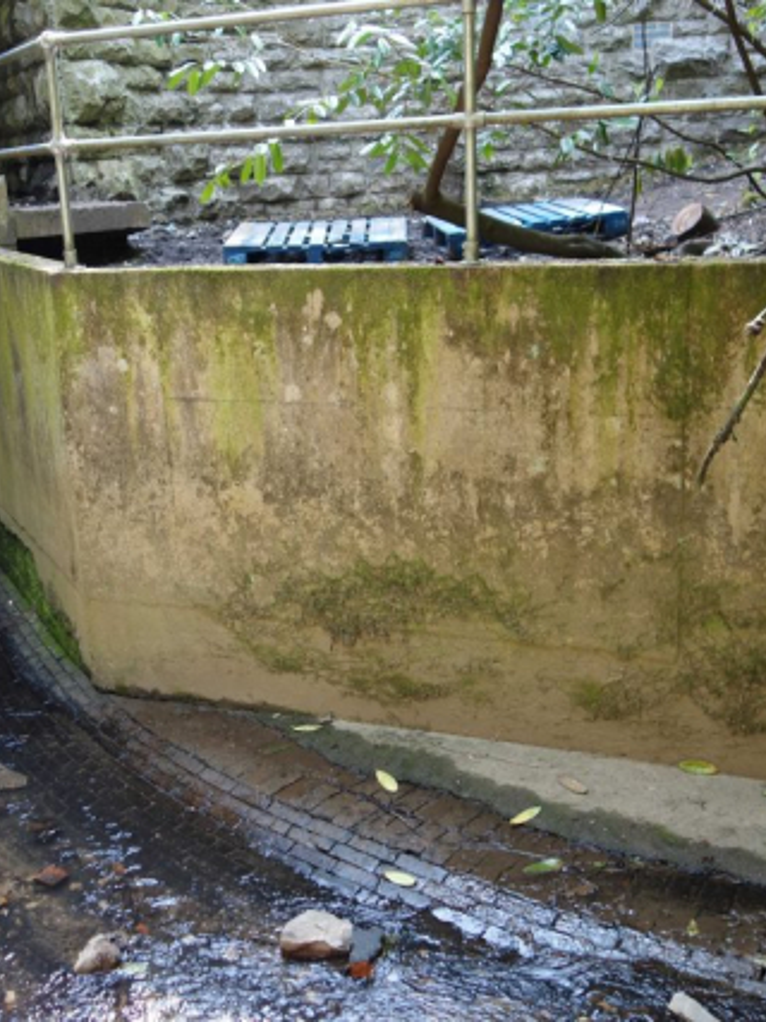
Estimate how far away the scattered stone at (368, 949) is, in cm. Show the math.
Opposite edges: (371, 926), (361, 979)
Real span ≈ 16.6 cm
Span in the image = √((371 − 361)² + (979 − 926)²) = 54 px
Focal length ≈ 1210 px
Depth = focal length × real span / span in the image = 1210 × 16.6 / 54 = 372.0 cm
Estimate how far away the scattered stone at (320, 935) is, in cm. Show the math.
Opposite edges: (278, 935), (353, 935)
Real span ≈ 23.0 cm
Span in the image = 353 − 278 = 75 px
Depth = focal length × real span / span in the image = 1210 × 23.0 / 75 = 371.1 cm
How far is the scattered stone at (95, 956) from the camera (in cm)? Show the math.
Opposite edges: (75, 956), (122, 956)
Real span ≈ 14.3 cm
Span in the image = 122 − 75 = 47 px
Depth = focal length × real span / span in the image = 1210 × 14.3 / 47 = 368.1 cm
